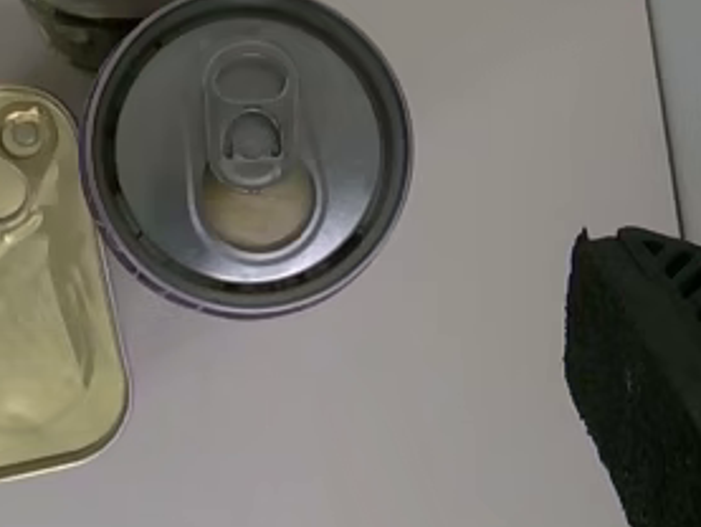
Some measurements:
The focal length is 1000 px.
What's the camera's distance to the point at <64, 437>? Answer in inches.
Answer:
Approx. 10.1 in
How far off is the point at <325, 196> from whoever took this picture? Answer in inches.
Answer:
Approx. 6.6 in
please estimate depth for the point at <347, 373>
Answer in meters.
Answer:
Approx. 0.320 m
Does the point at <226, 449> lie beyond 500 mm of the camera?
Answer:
No
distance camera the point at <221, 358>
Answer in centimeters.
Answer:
Approx. 31.2 cm
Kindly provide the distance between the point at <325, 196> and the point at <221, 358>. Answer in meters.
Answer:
Approx. 0.155 m
